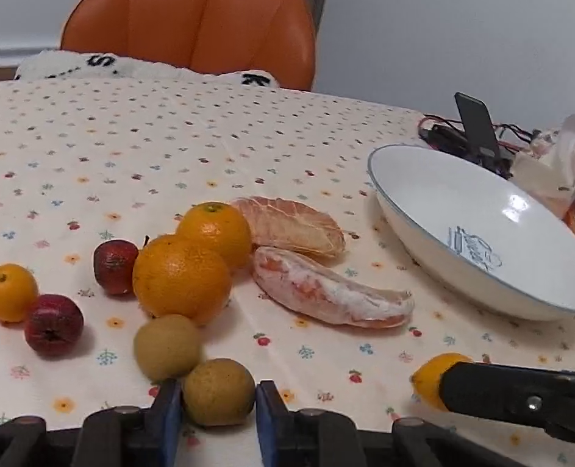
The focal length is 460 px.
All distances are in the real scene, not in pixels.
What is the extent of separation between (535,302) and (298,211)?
0.487ft

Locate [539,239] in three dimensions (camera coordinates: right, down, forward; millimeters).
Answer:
(223, 0, 357)

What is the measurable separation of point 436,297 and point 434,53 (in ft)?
4.008

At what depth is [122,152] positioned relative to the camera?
0.326m

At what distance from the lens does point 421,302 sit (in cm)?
26.1

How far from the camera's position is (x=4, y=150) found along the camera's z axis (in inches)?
11.50

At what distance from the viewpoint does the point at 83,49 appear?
28.90 inches

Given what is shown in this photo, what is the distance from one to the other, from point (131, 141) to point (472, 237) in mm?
284

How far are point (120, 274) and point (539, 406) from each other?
175mm

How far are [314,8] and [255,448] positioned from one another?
191.6 centimetres

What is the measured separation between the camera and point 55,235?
0.225 metres

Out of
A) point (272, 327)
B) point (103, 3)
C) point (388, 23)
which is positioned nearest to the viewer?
point (272, 327)

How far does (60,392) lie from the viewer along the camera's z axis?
14.9 cm

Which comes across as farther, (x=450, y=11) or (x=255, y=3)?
(x=450, y=11)

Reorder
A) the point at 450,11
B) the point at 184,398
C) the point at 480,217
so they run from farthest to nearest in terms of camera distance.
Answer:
the point at 450,11
the point at 480,217
the point at 184,398

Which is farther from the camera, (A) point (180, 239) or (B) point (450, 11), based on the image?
(B) point (450, 11)

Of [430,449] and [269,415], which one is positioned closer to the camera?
[430,449]

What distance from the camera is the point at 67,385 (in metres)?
0.152

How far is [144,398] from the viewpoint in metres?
0.159

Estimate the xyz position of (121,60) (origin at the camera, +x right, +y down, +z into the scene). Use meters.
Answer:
(-0.280, -0.311, 0.720)

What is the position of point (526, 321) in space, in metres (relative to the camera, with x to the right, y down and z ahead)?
(0.166, 0.055, 0.278)

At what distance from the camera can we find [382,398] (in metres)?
0.192

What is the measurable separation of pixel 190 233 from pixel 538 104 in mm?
1070
